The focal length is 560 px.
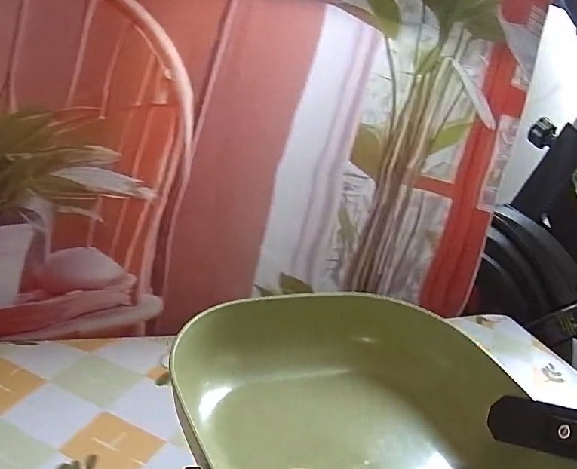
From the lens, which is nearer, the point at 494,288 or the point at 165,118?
the point at 165,118

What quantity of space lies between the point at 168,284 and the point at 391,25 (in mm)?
397

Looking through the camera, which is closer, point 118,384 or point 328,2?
point 118,384

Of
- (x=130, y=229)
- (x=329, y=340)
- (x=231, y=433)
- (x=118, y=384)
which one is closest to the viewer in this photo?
(x=231, y=433)

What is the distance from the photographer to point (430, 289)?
855 mm

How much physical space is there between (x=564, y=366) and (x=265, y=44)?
1.734ft

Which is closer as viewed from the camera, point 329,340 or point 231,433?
point 231,433

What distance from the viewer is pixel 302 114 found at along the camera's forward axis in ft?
2.015

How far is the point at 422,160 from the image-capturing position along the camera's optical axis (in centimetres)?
74.3

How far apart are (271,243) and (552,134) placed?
0.550m

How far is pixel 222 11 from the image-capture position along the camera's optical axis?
0.498 meters

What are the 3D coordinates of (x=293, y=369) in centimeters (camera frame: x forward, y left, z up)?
(22.7, -0.2, -5.5)

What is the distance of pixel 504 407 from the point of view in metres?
0.205

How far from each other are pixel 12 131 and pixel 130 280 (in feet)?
0.731

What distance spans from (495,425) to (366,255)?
565 mm

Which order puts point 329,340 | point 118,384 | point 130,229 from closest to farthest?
point 329,340 → point 118,384 → point 130,229

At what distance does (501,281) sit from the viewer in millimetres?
957

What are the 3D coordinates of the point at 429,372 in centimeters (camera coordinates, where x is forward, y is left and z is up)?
(23.9, -6.3, -5.9)

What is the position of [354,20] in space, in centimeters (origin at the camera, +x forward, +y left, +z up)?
(58.7, -7.4, 23.7)

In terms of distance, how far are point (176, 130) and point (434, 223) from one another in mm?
422

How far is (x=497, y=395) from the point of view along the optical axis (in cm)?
22.4

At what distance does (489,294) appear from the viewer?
0.979 meters

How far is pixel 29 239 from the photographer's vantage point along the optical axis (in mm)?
514
